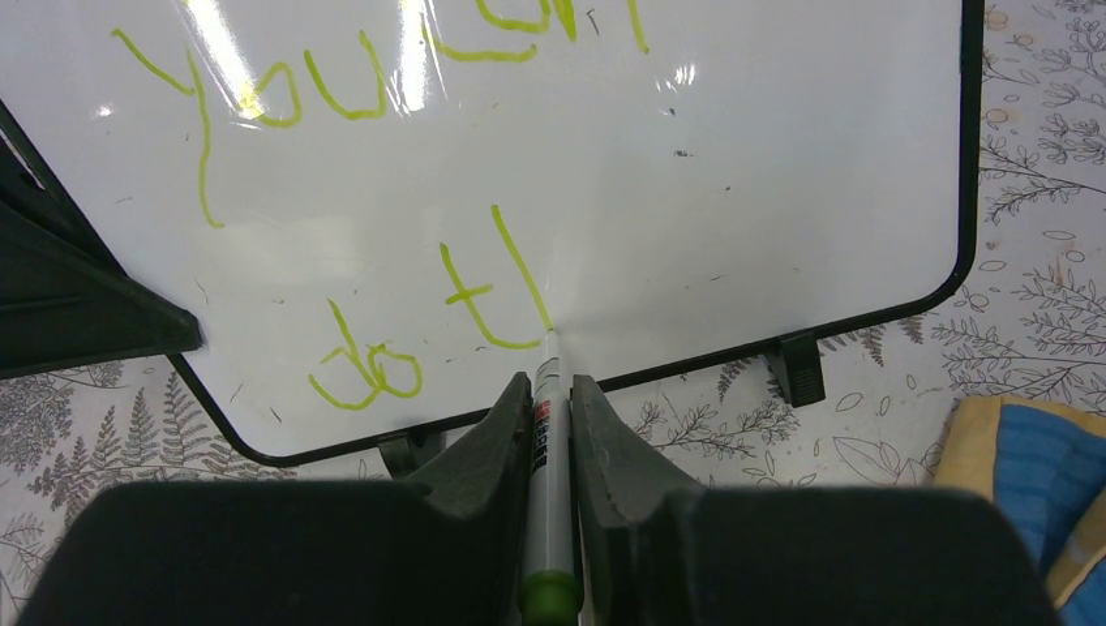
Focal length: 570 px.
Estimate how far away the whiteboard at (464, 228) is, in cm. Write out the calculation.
Actual size: about 30.1 cm
Edge pixels: (95, 228), (956, 228)
Size in pixels = 956 - 95 = 861 px
Distance from the camera = focal length * actual size / size in pixels = 570 * 30.1 / 861 = 19.9 cm
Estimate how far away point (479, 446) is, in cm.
9.5
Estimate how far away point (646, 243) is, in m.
0.196
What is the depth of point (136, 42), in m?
0.170
